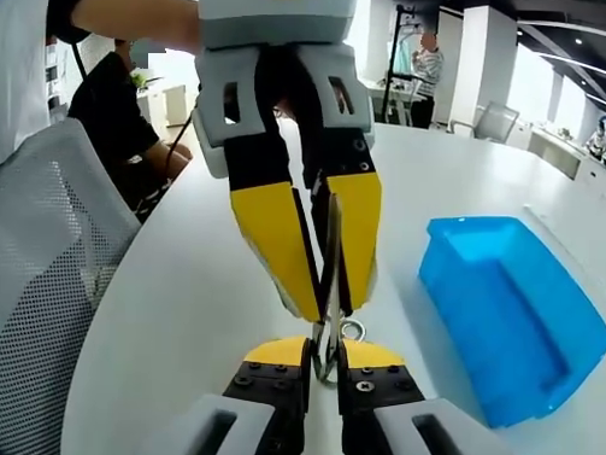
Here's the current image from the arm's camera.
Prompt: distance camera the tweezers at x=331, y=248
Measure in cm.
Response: Looks like 8.3 cm.

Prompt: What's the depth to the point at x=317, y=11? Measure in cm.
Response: Estimated at 8.8 cm.

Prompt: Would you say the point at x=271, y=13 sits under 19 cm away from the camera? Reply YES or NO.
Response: YES.

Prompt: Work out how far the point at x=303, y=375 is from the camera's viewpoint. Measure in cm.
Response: It's 7.7 cm away.

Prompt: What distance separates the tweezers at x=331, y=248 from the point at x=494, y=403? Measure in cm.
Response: That's roughly 14.4 cm.

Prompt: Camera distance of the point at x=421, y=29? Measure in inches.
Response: That's 48.7 in.

